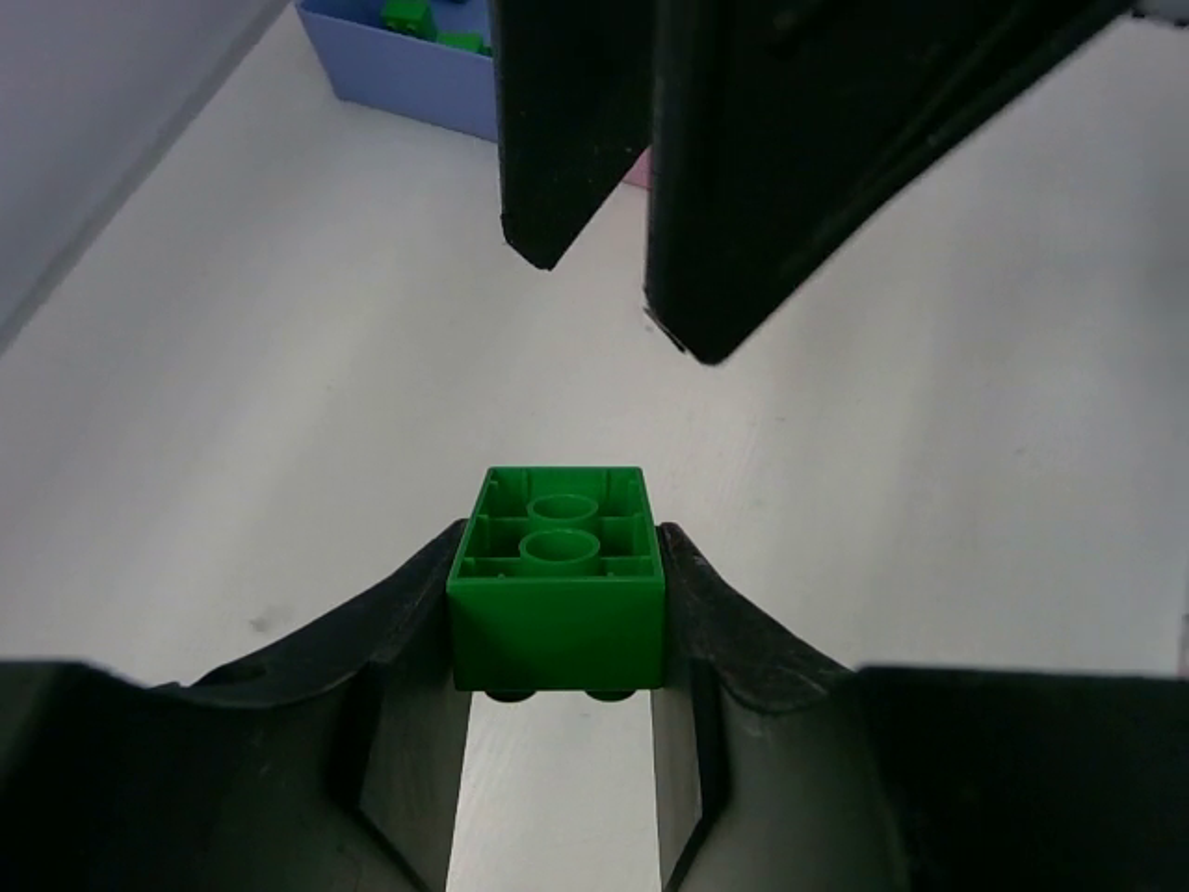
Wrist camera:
Set the gripper width for the green brick seen at <554, 586>: how wide is it, in inches? Just the number.
Answer: 1.3
